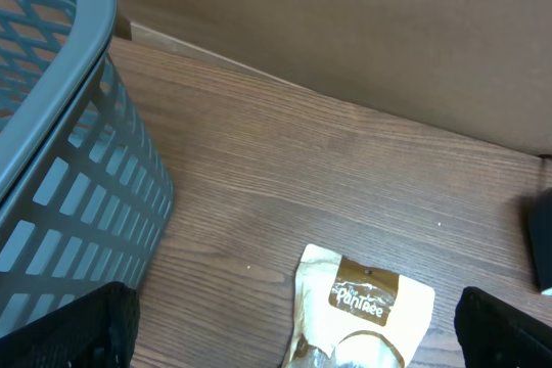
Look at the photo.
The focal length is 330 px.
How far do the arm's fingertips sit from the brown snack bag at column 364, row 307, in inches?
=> 11.4in.
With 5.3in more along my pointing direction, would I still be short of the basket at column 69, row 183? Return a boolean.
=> False
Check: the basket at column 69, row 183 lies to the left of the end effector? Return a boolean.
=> True
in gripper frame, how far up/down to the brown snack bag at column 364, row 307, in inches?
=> Down: 8.0in.
